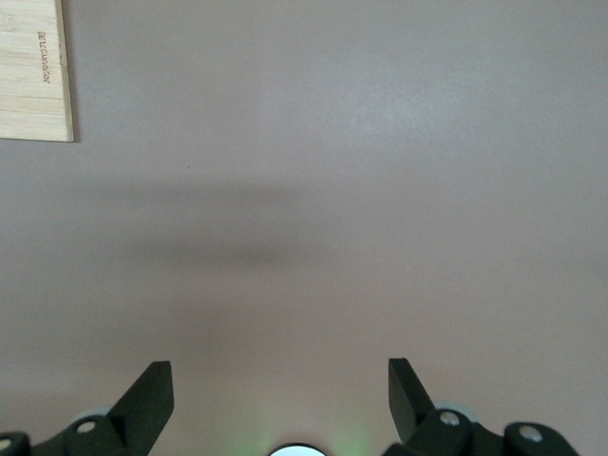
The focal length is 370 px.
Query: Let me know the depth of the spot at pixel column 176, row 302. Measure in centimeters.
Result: That's 64.3 cm.
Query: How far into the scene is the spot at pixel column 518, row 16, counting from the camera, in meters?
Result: It's roughly 0.514 m from the lens.
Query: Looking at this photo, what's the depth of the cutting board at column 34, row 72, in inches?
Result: 21.7 in.
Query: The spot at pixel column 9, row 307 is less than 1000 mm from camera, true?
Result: Yes
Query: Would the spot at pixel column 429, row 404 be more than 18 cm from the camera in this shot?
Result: No
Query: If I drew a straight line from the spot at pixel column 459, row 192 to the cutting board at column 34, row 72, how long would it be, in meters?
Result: That's roughly 0.676 m.
